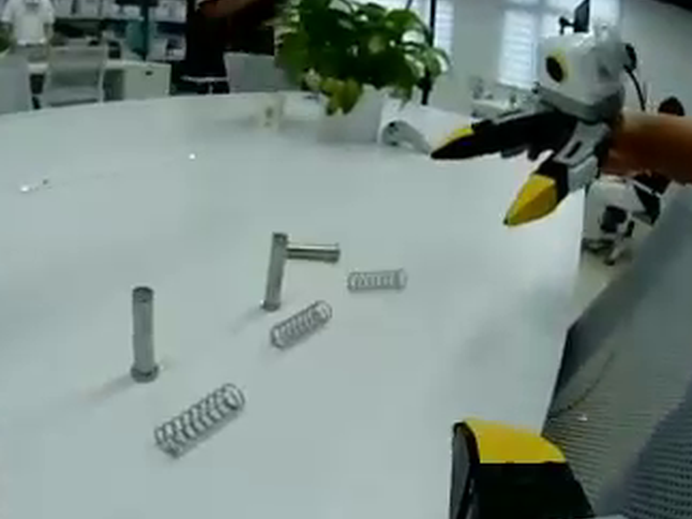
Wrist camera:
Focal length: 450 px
### Which is the more faraway one, point x=311, y=269 or the potted plant near x=358, y=48?
The potted plant near x=358, y=48 is further away.

### Distance of point x=510, y=198 from camera < 46 centimeters?
No

### distance from camera to point x=489, y=48?
Its depth is about 437.0 centimeters.

### Find the distance between point x=140, y=86 and the camera.
Roughly 285.1 centimeters from the viewpoint.

